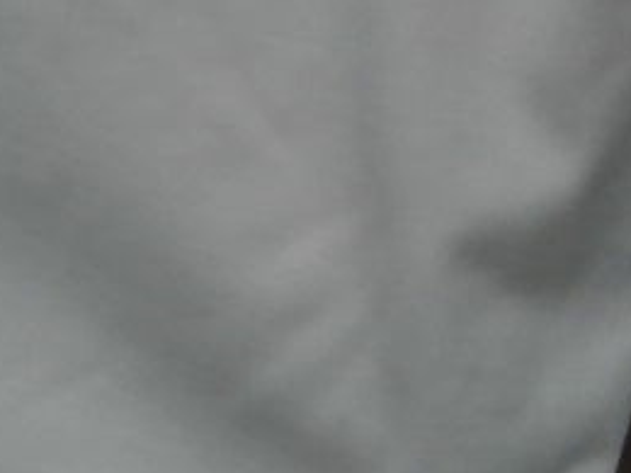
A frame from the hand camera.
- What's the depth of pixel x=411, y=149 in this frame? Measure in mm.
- 183mm.
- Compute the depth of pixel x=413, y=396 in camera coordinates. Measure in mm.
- Around 189mm.
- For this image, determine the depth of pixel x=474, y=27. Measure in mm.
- Close to 178mm.
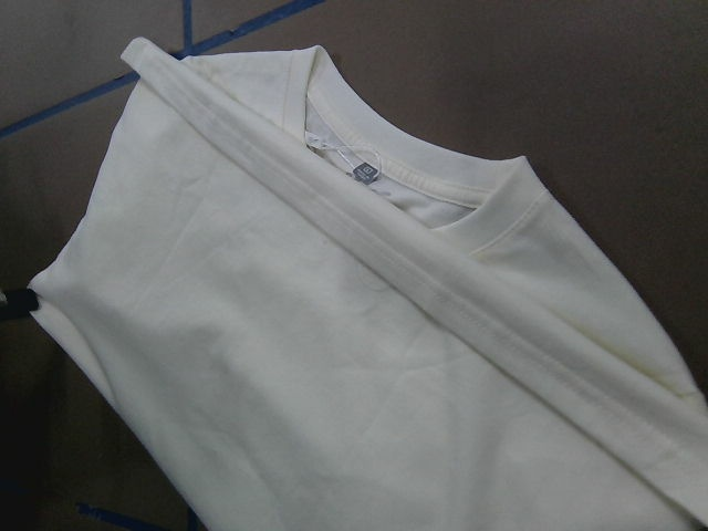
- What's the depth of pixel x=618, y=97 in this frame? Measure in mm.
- 255mm.
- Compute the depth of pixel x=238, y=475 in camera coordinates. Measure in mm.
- Around 329mm.
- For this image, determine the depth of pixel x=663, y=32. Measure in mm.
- Close to 246mm.
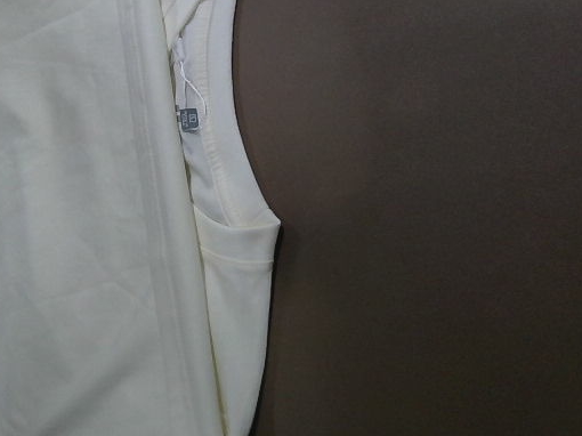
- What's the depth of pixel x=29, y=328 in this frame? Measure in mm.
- 405mm.
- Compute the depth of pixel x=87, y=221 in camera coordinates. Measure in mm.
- Around 385mm.
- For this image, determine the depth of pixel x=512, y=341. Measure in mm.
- Close to 252mm.
